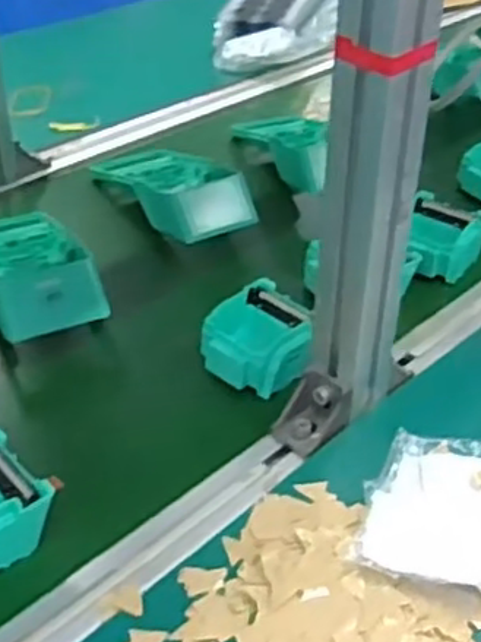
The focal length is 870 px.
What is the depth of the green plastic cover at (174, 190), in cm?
82.3
